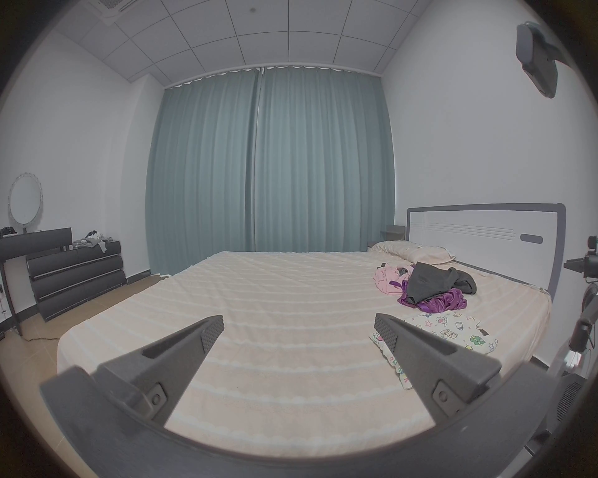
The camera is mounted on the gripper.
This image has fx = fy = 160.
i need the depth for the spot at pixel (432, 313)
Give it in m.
about 0.39 meters
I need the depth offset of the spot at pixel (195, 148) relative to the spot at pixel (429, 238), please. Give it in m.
about 0.40 meters
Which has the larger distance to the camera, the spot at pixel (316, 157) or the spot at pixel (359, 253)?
the spot at pixel (316, 157)
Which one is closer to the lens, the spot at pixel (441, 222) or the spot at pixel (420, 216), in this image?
the spot at pixel (441, 222)
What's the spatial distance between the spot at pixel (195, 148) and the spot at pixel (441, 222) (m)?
about 2.74 meters
